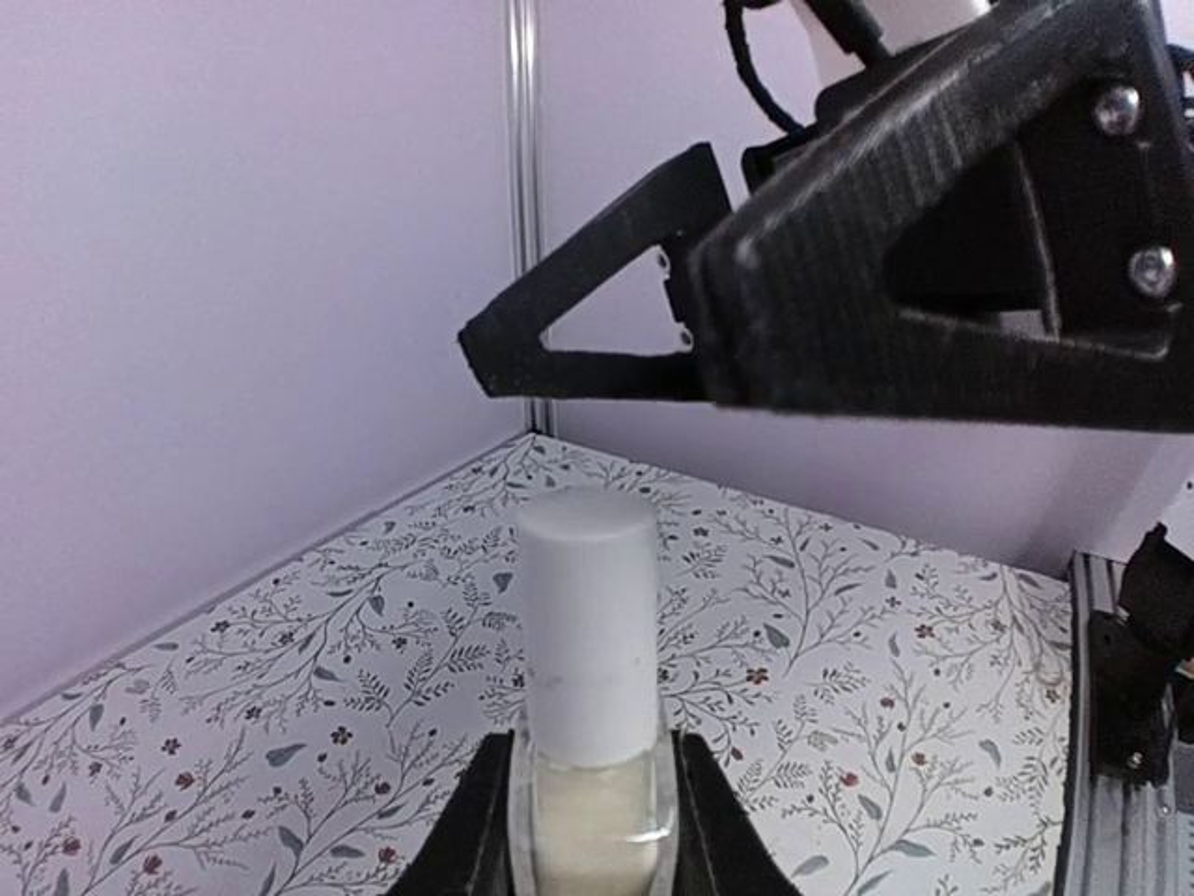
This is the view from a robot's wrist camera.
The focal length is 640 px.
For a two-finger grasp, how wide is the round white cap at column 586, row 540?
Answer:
Approximately 0.014 m.
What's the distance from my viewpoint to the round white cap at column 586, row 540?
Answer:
Approximately 0.061 m.
